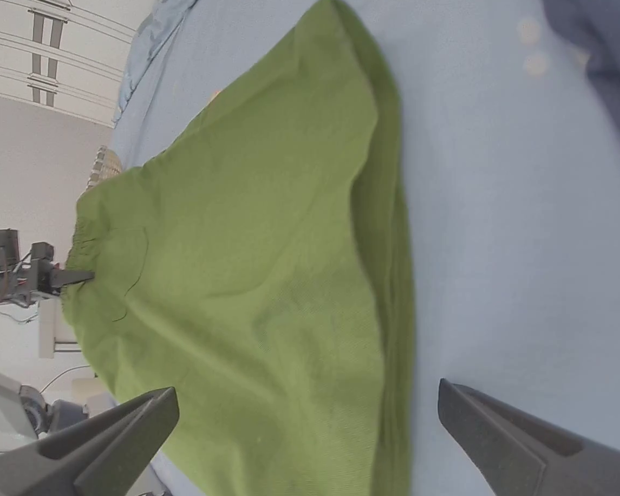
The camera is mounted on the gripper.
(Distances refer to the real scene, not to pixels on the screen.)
Prompt: Judging from the image, how far is pixel (403, 106) from pixel (122, 147)?
Response: 92.7 cm

Prompt: Could you figure out which of pixel (403, 106) and pixel (122, 147) is farther away?
Response: Pixel (122, 147)

Prompt: If you measured straight from pixel (470, 175) to pixel (517, 204) with a ruler, what would you get?
Response: 2.1 cm

Prompt: Is pixel (263, 28) nearer than 47 cm to the camera or not?
Response: Yes

Prompt: What depth would a depth sensor at the camera report for pixel (474, 36)?
Response: 9.7 cm

